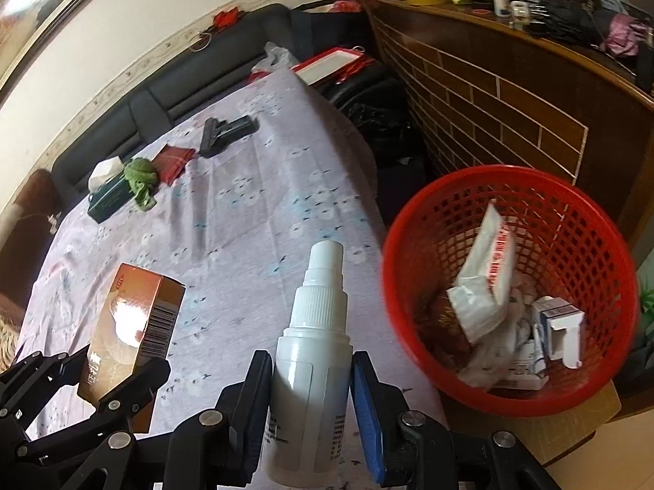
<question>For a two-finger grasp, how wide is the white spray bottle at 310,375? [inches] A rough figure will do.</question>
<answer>1 inch</answer>
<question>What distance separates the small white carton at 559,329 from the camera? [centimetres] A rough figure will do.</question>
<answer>18 centimetres</answer>
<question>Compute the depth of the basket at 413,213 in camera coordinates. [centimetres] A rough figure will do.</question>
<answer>23 centimetres</answer>
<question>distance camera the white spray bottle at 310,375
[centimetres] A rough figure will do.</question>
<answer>10 centimetres</answer>
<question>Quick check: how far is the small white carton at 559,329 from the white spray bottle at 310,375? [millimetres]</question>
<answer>208 millimetres</answer>
